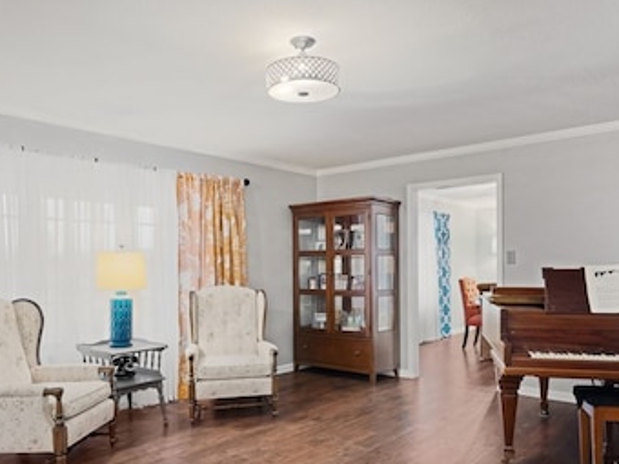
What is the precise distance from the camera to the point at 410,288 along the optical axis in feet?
19.0

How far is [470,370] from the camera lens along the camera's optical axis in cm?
597

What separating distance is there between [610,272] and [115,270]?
339 cm

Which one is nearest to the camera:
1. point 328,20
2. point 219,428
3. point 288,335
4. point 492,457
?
point 328,20

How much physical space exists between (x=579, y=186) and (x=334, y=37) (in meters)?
2.88

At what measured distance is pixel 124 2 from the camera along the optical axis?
2513 mm

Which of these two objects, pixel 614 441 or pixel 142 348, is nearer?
pixel 614 441

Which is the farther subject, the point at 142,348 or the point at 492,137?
the point at 492,137

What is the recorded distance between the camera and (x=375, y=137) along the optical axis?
4911 mm

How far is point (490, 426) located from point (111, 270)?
3065mm

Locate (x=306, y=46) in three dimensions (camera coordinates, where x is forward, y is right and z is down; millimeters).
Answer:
(2929, -10, -962)

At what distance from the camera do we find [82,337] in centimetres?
429

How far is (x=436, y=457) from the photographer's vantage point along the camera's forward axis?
3213 mm

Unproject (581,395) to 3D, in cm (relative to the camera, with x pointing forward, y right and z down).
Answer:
(295, 156, 94)

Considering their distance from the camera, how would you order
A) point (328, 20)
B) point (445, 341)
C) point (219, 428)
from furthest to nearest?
point (445, 341) > point (219, 428) > point (328, 20)

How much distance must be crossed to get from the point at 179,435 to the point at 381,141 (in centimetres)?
309

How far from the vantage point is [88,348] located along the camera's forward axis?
3997 mm

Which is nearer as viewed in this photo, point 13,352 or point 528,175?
point 13,352

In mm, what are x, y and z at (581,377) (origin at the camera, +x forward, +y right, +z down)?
(2901, 1530, 823)

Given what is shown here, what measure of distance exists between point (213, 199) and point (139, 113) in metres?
1.28

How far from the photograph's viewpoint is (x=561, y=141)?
4.72 meters

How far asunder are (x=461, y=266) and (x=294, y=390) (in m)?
5.06

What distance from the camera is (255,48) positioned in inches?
117
